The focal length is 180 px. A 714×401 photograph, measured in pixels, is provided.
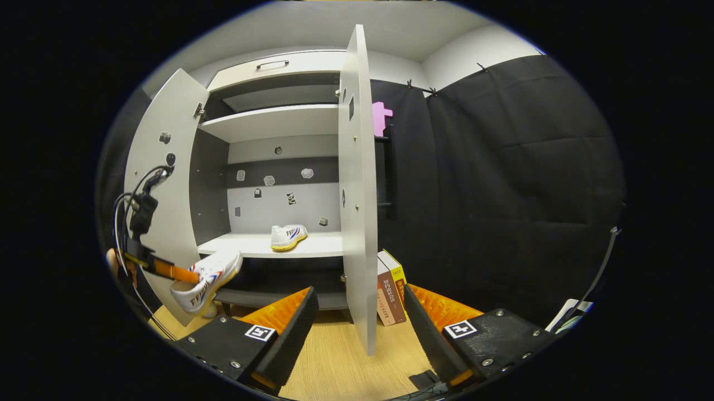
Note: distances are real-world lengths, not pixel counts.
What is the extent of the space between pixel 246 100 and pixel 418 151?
3.223 ft

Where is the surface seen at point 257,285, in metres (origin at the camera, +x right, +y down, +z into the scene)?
(-0.363, 0.332, 0.505)

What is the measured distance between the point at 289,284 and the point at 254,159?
59.6 cm

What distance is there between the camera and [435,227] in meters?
1.04

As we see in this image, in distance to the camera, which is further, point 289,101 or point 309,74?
point 289,101

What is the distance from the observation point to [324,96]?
23.66 inches

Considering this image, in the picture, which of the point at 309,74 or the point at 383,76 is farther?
the point at 383,76

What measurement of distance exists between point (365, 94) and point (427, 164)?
37.42 inches

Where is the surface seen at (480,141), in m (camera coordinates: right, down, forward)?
(0.683, -0.403, 0.764)

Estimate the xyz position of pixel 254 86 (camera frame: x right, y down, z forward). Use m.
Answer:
(-0.372, -0.483, 0.416)

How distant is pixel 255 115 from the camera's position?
421mm

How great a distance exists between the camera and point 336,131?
0.69m

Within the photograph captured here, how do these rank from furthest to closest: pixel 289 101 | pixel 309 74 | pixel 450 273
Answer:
pixel 450 273
pixel 289 101
pixel 309 74

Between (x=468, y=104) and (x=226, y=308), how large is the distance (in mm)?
1740

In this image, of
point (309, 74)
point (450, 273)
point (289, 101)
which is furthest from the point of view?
point (450, 273)

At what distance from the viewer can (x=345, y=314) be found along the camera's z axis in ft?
1.72

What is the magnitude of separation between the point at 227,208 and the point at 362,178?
0.73 meters

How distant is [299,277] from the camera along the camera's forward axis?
1.993ft

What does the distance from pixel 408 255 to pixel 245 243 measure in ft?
2.85

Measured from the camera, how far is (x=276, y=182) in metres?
0.69

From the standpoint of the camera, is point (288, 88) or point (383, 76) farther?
point (383, 76)

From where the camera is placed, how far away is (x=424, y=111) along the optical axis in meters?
1.04

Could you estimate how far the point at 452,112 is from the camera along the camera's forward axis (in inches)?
35.93
